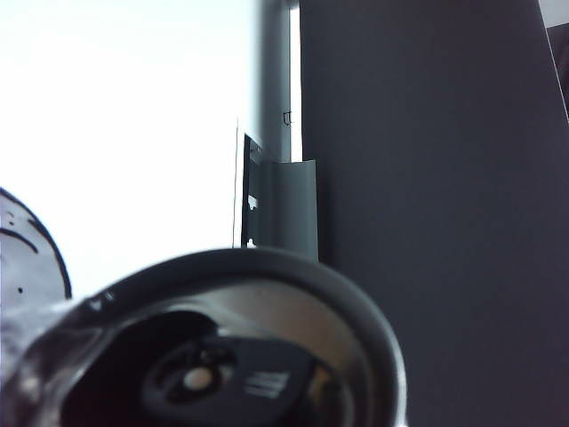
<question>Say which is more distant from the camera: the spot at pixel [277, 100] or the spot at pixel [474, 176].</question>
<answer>the spot at pixel [277, 100]</answer>
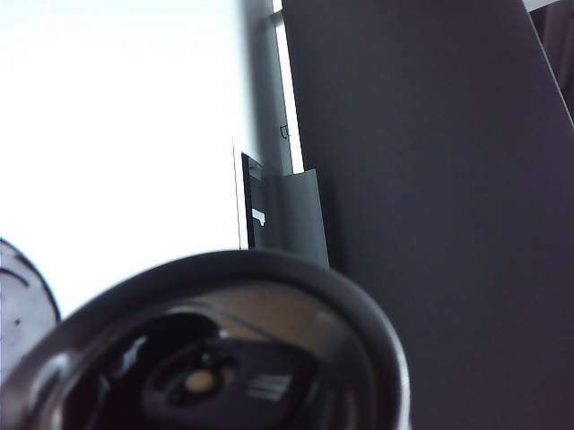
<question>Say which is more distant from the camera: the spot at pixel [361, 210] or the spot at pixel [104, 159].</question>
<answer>the spot at pixel [361, 210]</answer>
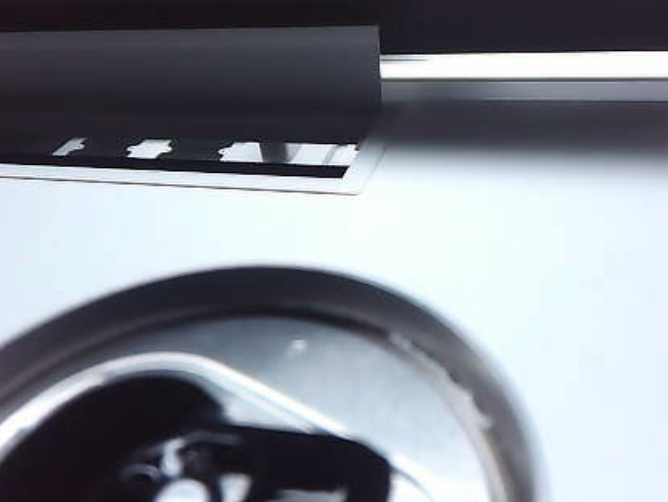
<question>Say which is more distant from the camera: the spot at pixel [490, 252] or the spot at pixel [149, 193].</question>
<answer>the spot at pixel [149, 193]</answer>
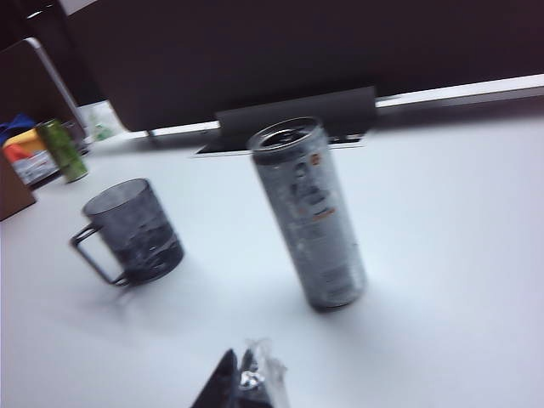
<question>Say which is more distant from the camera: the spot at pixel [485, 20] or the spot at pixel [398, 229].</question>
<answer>the spot at pixel [485, 20]</answer>
